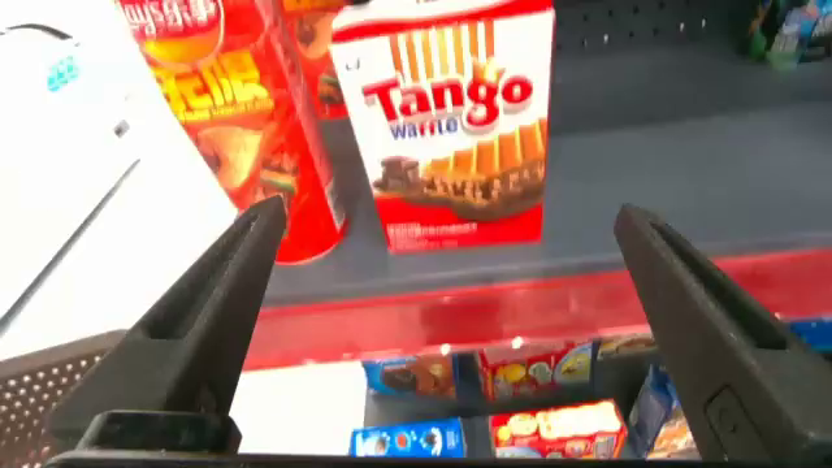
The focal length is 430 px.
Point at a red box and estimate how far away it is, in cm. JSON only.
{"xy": [579, 430], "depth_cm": 46.6}
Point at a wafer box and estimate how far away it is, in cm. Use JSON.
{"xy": [443, 63], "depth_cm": 18.6}
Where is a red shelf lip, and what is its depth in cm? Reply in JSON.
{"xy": [579, 306], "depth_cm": 24.0}
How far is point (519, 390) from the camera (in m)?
0.574
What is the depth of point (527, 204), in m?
0.239
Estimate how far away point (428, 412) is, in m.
0.594
